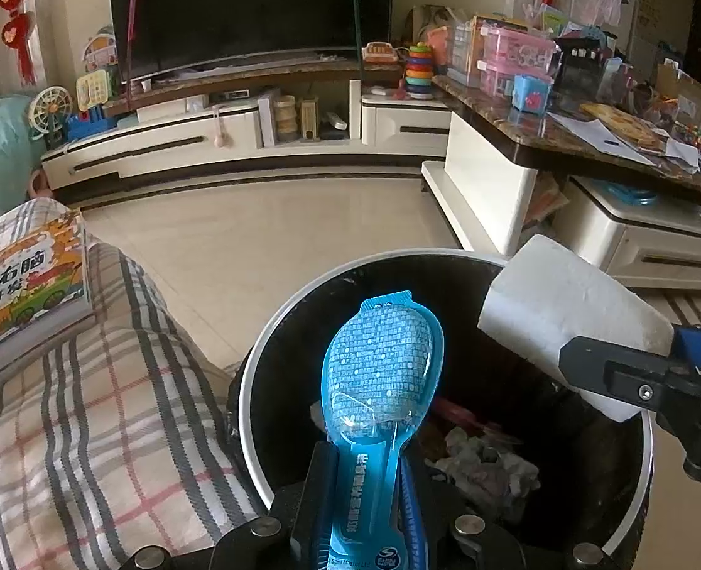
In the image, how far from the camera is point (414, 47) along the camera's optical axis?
128.6 cm

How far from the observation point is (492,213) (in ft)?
3.115

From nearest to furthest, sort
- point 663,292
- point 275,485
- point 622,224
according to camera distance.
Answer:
point 275,485 → point 622,224 → point 663,292

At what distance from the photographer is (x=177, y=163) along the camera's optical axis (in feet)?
4.850

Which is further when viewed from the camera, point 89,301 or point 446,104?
point 446,104

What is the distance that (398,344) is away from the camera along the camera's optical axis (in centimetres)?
12.2

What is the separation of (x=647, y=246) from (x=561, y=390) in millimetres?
918

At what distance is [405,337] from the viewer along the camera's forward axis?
0.403 ft

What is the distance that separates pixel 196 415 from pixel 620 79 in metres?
1.496

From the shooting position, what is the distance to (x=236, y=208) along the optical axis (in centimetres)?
137.9

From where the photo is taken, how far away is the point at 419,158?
1513 mm

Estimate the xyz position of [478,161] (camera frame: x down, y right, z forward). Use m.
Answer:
(-0.354, 0.346, 0.998)

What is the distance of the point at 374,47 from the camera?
1.337m

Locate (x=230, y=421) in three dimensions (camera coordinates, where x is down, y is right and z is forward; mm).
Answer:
(63, -58, 169)

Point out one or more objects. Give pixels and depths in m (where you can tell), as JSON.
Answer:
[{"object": "black trash bin", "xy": [260, 363], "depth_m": 0.173}, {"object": "TV stand", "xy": [234, 136], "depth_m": 1.443}, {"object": "foam block", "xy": [561, 318], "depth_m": 0.127}, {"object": "blue plastic spoon wrapper", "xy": [382, 388], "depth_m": 0.113}, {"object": "plaid-covered table", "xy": [15, 477]}, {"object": "cluttered counter", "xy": [612, 131], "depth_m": 0.796}]

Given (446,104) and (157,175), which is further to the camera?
(157,175)

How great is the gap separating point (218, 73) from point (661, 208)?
5.361ft

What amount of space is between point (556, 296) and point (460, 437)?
0.160m
